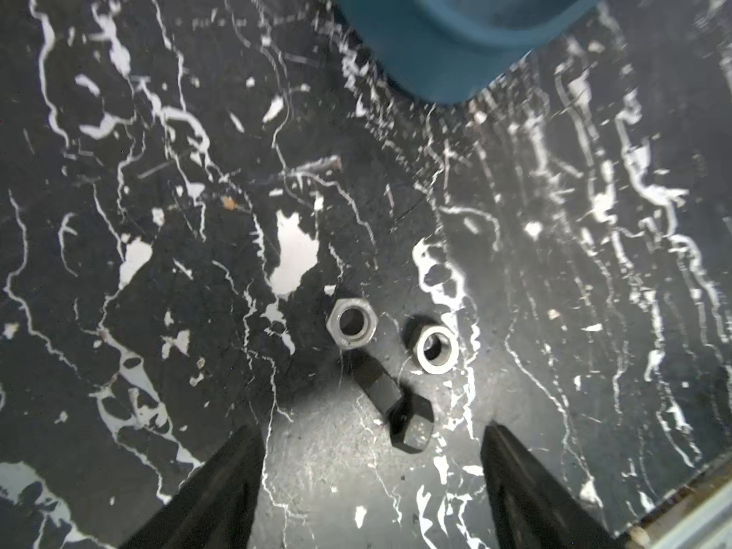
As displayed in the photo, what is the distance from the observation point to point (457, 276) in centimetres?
17.7

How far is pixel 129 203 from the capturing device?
0.492 ft

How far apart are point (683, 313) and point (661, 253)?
4.1 centimetres

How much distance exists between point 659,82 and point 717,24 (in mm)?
81

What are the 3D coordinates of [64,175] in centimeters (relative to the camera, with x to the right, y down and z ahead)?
(-14.0, -4.3, 14.6)

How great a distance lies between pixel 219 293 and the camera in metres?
0.155

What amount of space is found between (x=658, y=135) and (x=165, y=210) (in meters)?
0.318

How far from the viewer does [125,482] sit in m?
0.144

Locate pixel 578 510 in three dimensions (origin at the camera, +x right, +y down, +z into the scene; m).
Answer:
(0.043, 0.044, 0.061)

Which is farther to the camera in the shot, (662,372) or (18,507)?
(662,372)

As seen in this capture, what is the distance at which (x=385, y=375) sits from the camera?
0.143 m

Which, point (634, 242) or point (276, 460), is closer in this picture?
point (276, 460)

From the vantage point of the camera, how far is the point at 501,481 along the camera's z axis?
0.083m

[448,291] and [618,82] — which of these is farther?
[618,82]

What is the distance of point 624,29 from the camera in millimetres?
210

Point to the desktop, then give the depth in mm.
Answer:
(135, 332), 148 mm

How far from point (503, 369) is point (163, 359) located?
18.0 cm

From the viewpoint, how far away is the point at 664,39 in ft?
0.708
